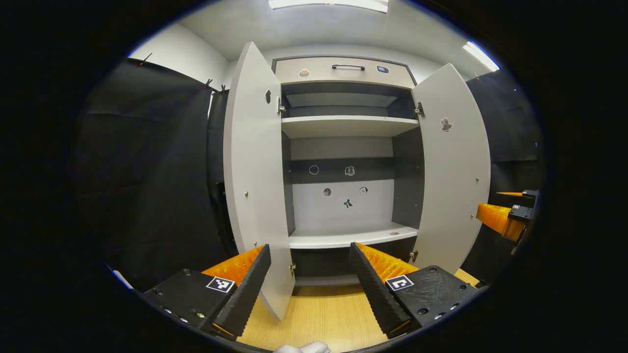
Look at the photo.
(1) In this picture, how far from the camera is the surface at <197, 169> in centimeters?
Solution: Roughly 75.5 cm.
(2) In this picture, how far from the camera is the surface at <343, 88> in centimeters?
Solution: Looks like 43.0 cm.
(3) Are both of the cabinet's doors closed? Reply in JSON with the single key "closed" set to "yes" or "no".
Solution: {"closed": "no"}
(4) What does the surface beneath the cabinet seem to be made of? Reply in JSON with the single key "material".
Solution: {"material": "wood"}
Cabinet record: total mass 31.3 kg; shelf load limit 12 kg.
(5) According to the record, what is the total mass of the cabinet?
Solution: 31.3 kg
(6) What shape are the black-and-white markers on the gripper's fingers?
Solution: Square
